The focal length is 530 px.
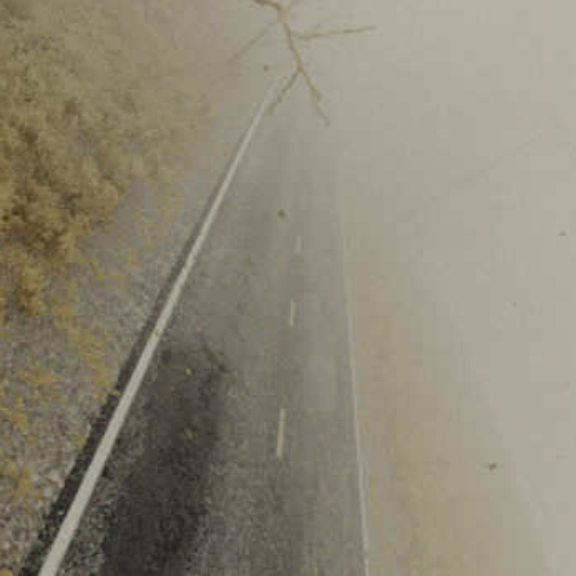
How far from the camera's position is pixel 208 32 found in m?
25.1

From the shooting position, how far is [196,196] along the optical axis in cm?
1483

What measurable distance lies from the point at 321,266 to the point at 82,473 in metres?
15.7

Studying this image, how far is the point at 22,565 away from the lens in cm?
504

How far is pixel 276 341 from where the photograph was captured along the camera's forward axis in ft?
44.8

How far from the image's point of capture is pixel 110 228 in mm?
10221

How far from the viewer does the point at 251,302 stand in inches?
533

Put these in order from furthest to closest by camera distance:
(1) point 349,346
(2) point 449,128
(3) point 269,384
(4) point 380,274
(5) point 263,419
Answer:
(2) point 449,128, (4) point 380,274, (1) point 349,346, (3) point 269,384, (5) point 263,419

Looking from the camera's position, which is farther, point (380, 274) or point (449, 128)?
point (449, 128)

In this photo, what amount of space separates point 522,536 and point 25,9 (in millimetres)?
31062

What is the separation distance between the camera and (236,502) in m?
8.60

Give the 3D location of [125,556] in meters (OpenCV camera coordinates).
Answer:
(-2.03, 3.38, 6.08)

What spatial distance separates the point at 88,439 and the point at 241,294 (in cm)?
700

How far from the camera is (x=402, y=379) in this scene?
21.7m

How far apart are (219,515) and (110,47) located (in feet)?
41.2

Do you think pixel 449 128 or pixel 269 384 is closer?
pixel 269 384

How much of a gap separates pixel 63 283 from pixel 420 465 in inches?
598

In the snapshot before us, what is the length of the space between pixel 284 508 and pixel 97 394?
14.7 feet

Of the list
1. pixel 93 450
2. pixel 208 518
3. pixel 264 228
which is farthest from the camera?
pixel 264 228

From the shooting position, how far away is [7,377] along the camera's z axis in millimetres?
6235
